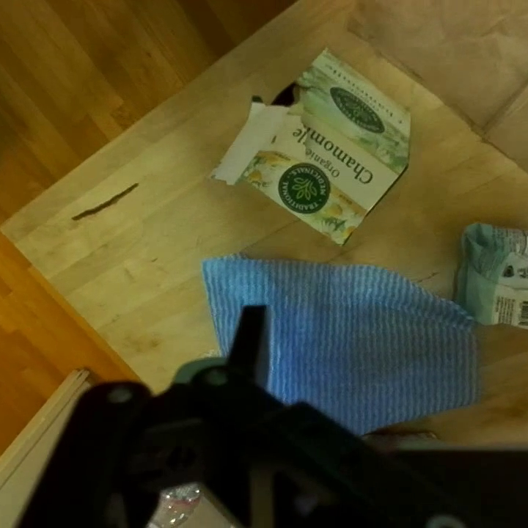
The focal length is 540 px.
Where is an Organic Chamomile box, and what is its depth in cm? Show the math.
Position in the image: (320, 151)
Edges: (252, 104), (393, 183)
Size in pixels = √((393 - 252)² + (183 - 104)²) = 162 px
Real size ≈ 9.1 cm
Distance = focal length × real size / size in pixels = 540 × 9.1 / 162 = 30.3 cm
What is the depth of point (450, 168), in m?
0.415
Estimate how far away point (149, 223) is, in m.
0.489
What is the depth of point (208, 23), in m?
1.281
